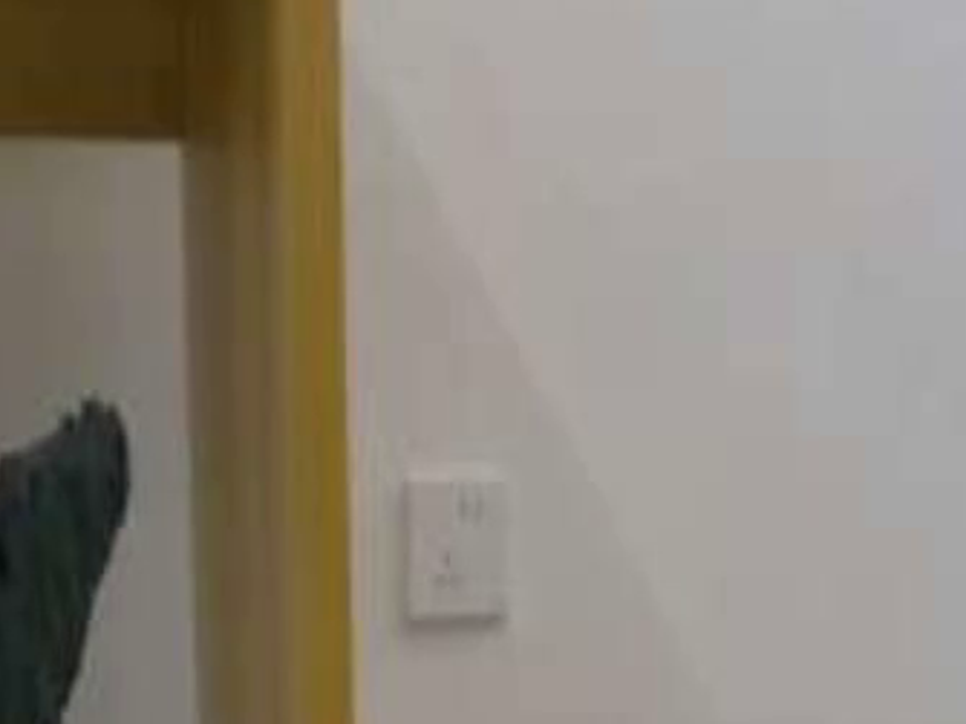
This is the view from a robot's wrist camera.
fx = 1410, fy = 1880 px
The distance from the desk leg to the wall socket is 512mm.
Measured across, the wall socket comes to 86mm.
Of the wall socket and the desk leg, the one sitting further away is the wall socket.
